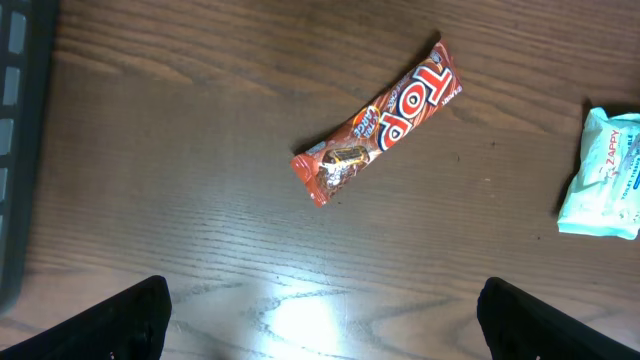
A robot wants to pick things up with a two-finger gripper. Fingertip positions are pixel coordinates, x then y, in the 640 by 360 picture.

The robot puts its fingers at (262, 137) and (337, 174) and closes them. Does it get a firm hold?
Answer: No

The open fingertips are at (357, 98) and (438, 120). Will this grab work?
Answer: No

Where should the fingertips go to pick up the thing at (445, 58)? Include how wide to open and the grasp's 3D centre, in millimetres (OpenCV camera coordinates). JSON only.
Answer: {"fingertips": [[372, 74], [423, 142]], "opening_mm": 79, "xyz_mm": [70, -66, 299]}

